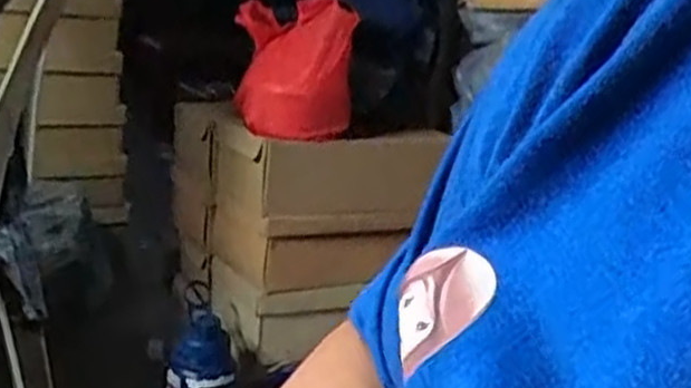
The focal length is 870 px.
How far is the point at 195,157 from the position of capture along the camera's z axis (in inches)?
53.90

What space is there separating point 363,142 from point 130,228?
2.882ft

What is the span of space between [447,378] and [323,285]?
101.6 cm

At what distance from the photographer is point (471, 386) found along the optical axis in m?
0.194

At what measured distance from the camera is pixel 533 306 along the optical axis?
0.207 metres

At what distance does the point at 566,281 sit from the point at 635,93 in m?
0.047

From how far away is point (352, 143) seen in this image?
119.1cm

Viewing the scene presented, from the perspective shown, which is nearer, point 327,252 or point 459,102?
point 327,252

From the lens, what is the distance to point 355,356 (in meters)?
0.363

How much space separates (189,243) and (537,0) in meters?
0.733

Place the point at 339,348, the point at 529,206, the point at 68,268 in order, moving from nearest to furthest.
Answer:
the point at 529,206 < the point at 339,348 < the point at 68,268

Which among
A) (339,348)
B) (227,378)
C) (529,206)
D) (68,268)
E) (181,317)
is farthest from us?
(68,268)

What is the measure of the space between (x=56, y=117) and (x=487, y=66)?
102.4 centimetres

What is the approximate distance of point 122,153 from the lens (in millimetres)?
1902

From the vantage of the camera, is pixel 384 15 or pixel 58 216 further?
pixel 58 216

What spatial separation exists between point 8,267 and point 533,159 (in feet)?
2.967

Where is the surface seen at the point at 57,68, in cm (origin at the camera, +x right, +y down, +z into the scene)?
(-58.1, -25.4, 172.9)

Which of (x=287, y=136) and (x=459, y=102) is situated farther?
(x=459, y=102)

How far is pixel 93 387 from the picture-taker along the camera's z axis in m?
1.486

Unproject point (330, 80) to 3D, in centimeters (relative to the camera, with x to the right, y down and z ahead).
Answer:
(-1.9, -14.7, 112.1)

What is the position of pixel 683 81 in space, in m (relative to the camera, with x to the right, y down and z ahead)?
(0.077, -0.025, 0.200)

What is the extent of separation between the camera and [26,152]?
3.227 feet

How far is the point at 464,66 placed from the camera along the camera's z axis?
1.296 meters
